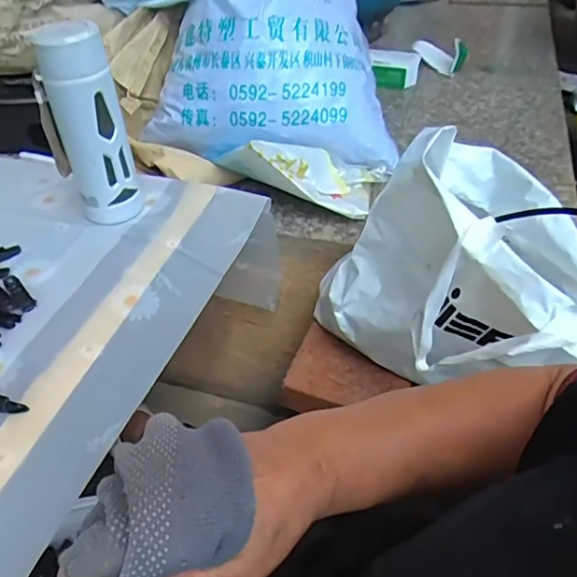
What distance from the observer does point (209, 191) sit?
67.8 cm

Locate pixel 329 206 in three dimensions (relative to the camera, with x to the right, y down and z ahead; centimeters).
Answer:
(5.8, -11.7, 78.6)

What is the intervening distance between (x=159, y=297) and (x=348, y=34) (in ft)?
1.838

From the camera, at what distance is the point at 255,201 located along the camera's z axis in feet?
2.231

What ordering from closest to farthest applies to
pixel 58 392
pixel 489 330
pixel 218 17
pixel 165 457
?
pixel 165 457, pixel 58 392, pixel 489 330, pixel 218 17

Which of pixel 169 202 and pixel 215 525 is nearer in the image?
pixel 215 525

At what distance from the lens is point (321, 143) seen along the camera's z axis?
2.844 feet

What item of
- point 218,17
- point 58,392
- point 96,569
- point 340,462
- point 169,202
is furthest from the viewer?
point 218,17

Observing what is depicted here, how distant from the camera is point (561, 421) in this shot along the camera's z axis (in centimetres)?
25.1

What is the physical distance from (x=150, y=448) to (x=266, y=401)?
81.0cm

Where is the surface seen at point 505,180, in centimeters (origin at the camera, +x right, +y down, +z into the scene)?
(23.1, -11.4, 59.2)

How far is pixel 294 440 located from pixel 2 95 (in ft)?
3.025

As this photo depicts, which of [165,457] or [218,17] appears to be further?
[218,17]

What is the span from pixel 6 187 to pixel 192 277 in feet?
1.097

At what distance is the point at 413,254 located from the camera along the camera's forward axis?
1.823ft

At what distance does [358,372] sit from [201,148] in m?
0.462

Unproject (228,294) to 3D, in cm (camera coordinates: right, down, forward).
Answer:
(-9.4, 1.0, 83.5)

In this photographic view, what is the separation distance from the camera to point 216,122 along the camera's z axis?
0.845 meters

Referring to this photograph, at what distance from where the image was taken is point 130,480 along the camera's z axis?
232mm

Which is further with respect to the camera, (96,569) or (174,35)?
(174,35)

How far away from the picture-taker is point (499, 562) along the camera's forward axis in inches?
8.56

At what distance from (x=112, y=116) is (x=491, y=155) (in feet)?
1.351

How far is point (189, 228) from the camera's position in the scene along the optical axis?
0.624 metres
